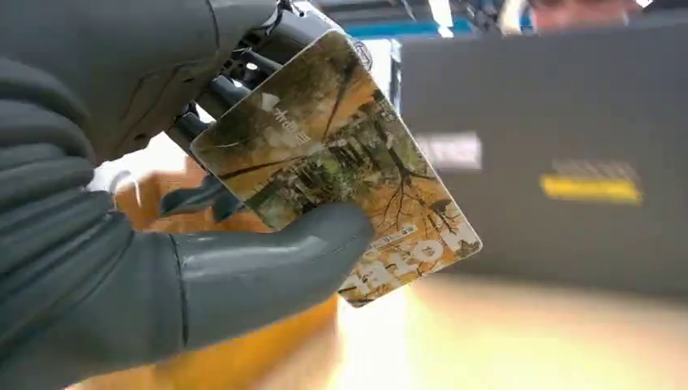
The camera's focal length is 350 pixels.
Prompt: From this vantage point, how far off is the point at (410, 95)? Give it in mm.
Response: 336 mm

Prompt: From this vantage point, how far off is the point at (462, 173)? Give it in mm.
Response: 340 mm

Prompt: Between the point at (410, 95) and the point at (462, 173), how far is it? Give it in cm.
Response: 9.1 cm

